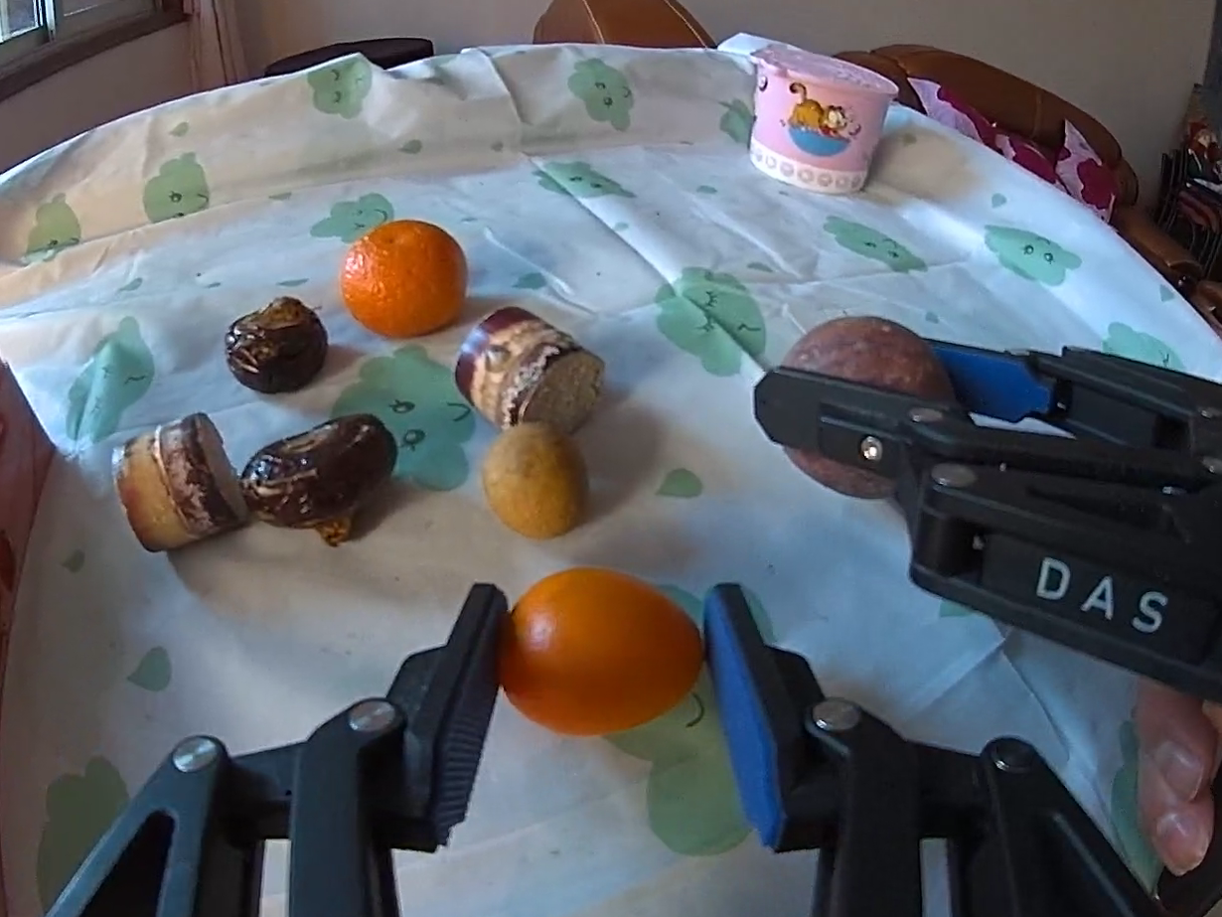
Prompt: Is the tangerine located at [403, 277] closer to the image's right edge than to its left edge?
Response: no

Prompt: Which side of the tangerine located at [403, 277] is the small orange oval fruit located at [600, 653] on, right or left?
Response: right

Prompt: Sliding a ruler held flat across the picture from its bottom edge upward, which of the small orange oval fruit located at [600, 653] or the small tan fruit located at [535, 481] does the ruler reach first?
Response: the small orange oval fruit

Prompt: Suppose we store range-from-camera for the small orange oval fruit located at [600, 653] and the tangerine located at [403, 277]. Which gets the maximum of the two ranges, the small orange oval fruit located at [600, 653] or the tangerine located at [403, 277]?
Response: the tangerine

